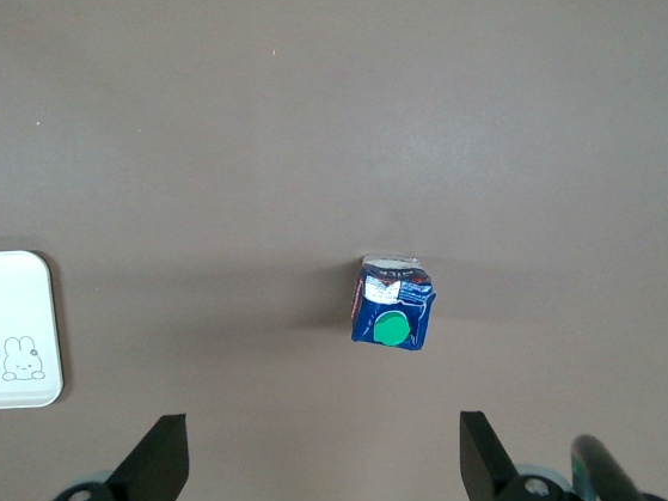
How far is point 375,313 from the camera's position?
42.6cm

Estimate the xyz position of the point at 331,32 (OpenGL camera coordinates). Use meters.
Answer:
(-0.003, 0.277, -0.589)

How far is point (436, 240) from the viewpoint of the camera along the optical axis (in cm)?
61.4

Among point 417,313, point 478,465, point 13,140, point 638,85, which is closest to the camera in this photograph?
point 478,465

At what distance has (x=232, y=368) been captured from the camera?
2.134 ft

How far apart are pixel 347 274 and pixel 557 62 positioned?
0.39 m

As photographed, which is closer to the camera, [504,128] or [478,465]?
[478,465]

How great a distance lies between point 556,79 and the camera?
58.0 centimetres

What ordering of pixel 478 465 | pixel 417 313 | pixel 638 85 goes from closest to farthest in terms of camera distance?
pixel 478 465 → pixel 417 313 → pixel 638 85

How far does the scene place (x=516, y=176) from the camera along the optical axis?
1.961ft

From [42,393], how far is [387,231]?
1.751 ft

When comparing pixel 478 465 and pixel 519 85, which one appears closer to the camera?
pixel 478 465

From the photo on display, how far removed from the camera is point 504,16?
1.884 ft

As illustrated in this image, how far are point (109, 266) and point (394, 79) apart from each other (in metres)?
0.46

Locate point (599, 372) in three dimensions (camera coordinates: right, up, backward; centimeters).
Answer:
(36.9, -17.0, -62.3)

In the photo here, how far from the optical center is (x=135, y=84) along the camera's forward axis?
610 mm

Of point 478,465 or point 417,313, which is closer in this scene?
point 478,465

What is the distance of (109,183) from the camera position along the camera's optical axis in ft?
2.06

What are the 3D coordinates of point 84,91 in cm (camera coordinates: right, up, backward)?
(-32.6, 20.8, -61.5)

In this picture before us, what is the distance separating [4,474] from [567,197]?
2.905 ft

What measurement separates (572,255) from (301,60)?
0.44 meters

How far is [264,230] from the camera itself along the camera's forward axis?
0.62 metres

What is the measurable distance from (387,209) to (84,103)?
42.2 centimetres
